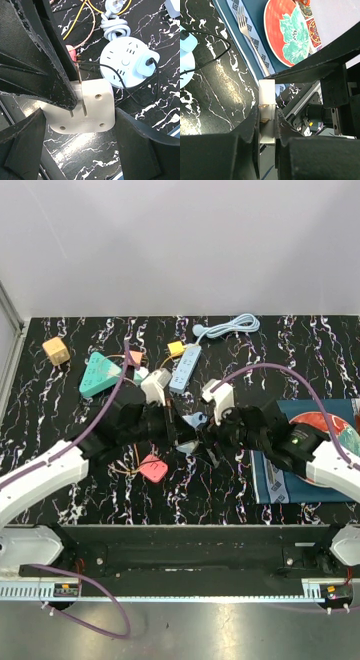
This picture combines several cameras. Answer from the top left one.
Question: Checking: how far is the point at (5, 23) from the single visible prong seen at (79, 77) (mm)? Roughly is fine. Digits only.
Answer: 67

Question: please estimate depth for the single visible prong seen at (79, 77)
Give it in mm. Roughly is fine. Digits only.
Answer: 124

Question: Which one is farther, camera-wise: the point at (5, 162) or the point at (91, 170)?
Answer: point at (91, 170)

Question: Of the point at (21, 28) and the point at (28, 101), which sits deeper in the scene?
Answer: point at (28, 101)

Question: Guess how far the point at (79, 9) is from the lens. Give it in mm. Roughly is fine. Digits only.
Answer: 345

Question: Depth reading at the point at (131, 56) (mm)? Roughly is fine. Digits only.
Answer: 289

